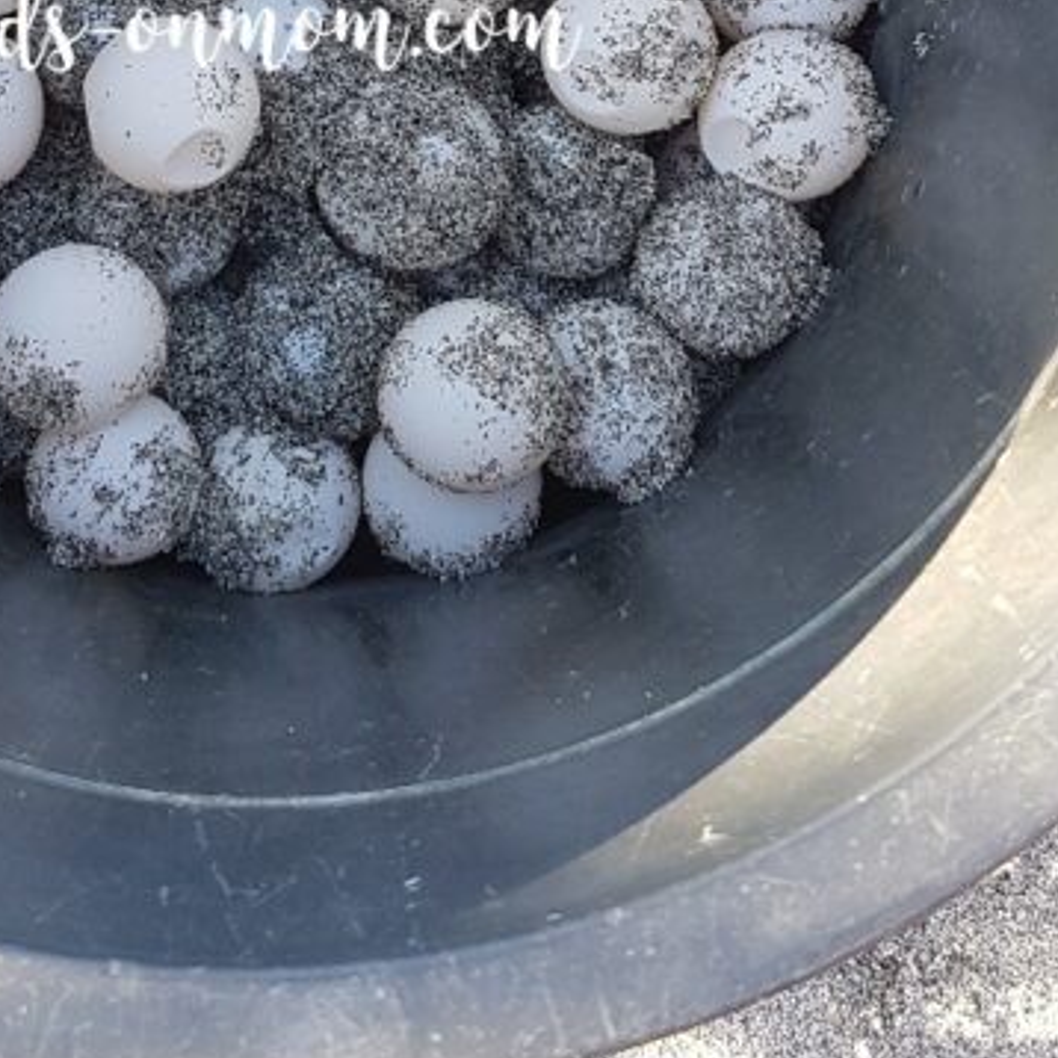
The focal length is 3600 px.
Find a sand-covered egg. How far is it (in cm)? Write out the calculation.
Location: (619, 400)
Edges: (604, 297), (636, 503)
Size in the image = √((636 - 604)² + (503 - 297)²) = 208 px
Actual size ≈ 4.2 cm
Distance = focal length × actual size / size in the image = 3600 × 4.2 / 208 = 72.7 cm
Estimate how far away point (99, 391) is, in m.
0.72
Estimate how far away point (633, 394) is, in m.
0.73
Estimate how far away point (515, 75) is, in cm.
77.0
